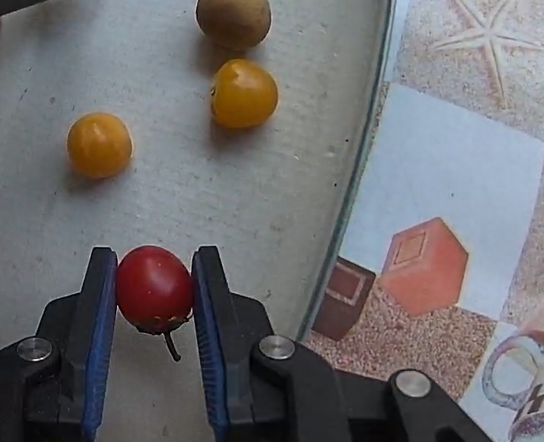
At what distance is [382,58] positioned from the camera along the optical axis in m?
0.12

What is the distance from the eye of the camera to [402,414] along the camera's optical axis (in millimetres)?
71

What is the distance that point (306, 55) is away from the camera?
14.9 centimetres

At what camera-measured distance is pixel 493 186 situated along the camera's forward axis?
0.15 metres

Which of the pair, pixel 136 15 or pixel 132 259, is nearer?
pixel 132 259

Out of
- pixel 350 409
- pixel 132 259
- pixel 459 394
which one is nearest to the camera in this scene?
pixel 350 409

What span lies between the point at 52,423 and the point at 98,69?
130 mm

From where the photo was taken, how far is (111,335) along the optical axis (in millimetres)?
93

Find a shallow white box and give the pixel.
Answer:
(378, 27)

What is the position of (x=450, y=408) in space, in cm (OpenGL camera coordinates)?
(3.4, -3.4, -7.3)

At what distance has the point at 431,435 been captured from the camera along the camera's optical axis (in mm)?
66

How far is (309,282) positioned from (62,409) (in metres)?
0.09

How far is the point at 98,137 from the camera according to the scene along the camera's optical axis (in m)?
0.13

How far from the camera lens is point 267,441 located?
7.4cm

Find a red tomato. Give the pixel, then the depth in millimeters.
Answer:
(154, 286), 110 millimeters

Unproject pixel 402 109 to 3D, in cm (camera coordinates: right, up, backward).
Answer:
(4.6, 3.6, -15.0)

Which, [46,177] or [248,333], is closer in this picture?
[248,333]

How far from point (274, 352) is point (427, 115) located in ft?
0.34

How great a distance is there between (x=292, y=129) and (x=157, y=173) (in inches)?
1.88

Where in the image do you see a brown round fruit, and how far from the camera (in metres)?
(233, 11), 0.130 metres
